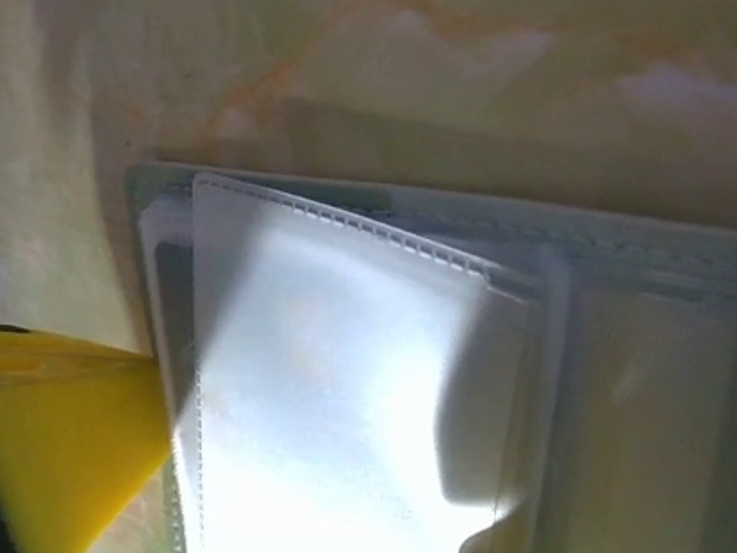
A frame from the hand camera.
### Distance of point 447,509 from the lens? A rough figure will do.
Estimated at 10 centimetres.

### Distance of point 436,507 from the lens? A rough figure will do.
Estimated at 10 centimetres.

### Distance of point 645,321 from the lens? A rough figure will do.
Estimated at 7 centimetres.

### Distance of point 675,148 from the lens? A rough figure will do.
Estimated at 7 centimetres.

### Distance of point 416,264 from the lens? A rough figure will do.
Estimated at 9 centimetres.

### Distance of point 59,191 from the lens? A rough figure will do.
Estimated at 15 centimetres.

